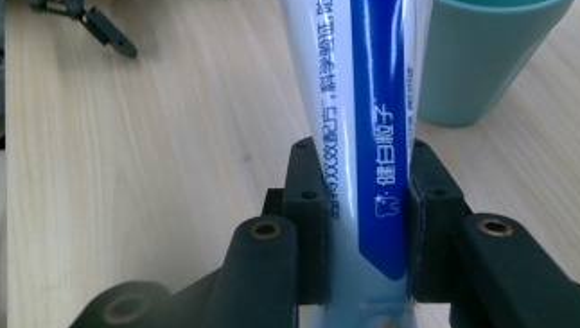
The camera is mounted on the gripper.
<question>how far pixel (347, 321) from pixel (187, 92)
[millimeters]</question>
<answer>Roughly 228 mm</answer>
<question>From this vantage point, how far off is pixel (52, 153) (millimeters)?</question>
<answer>Roughly 271 mm</answer>
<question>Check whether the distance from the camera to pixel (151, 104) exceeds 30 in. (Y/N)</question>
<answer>N</answer>
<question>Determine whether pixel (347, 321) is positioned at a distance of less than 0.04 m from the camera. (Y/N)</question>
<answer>N</answer>
